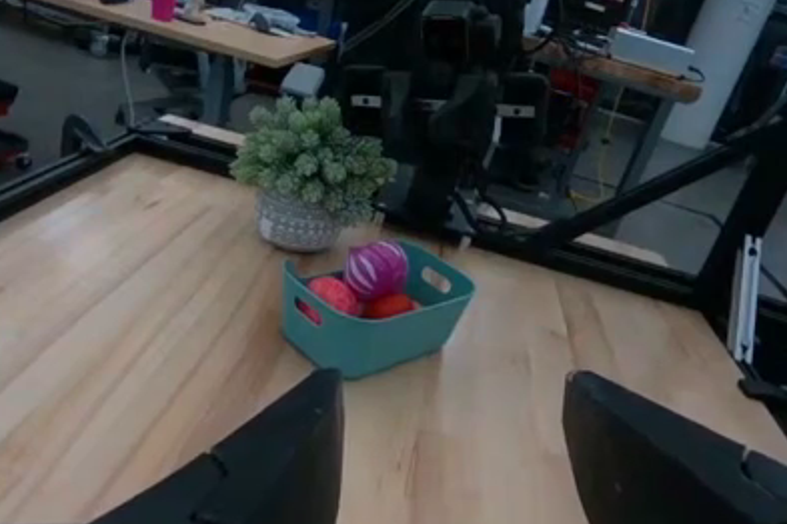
(1) Is the ball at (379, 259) too wide for fingers limited to a 80 millimetres opening?
Solution: no
(2) Using the wrist camera's axes, express the position of the plant at (303, 159) relative to the ball at (379, 259) as left/right, up/down and forward/back distances.
Solution: left 70 millimetres / up 94 millimetres / forward 63 millimetres
